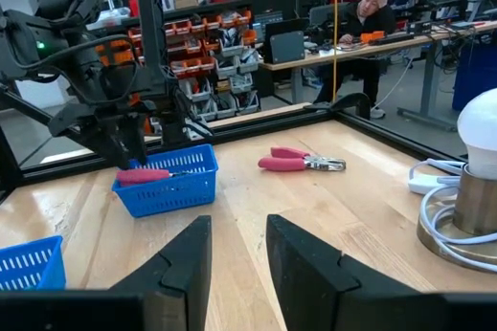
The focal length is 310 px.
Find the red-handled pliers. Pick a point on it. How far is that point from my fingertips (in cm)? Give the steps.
Where the fingertips would meet: pixel (238, 226), depth ≈ 10.9 cm
Red-handled pliers: pixel (288, 159), depth ≈ 51.6 cm
Forward = object depth - fingertip depth = 51.6 - 10.9 = 40.7 cm
Right of the fingertips ≈ 12.3 cm
Down from the fingertips ≈ -4.2 cm
Distance = sqrt(forward^2 + right^2 + down^2) = sqrt(40.7^2 + 12.3^2 + (-4.2)^2) = 42.7 cm
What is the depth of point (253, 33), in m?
2.087
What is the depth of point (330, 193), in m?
0.428
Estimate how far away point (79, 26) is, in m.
0.412
